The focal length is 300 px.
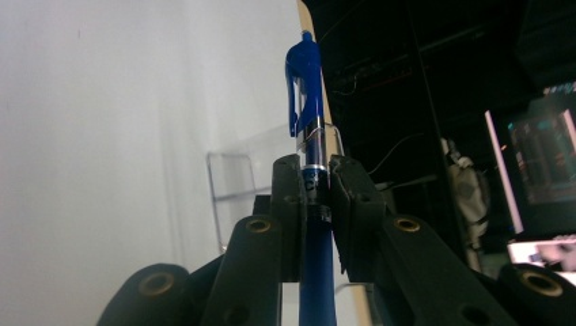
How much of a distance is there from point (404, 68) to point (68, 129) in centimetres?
195.5

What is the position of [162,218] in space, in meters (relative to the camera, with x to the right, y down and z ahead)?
(-0.089, 0.040, 0.211)

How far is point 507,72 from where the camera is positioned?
5.855 ft

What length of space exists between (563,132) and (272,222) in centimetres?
221.1

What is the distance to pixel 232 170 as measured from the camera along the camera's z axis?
11.12 inches

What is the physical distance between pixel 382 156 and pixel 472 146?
56.3cm

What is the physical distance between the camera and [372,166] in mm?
1819

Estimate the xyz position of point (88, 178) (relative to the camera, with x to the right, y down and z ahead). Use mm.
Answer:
(-119, 10, 176)

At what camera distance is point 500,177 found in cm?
168.3

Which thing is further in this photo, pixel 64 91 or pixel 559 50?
pixel 559 50

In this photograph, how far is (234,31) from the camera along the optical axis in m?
0.333

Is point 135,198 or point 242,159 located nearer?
point 135,198

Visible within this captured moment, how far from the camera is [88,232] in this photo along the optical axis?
0.170m

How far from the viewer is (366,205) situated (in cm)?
7.3

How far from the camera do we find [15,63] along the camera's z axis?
0.158 m

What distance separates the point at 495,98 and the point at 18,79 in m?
2.188

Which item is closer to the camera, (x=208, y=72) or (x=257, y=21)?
(x=208, y=72)

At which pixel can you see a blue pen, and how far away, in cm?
(303, 75), 11.2 cm
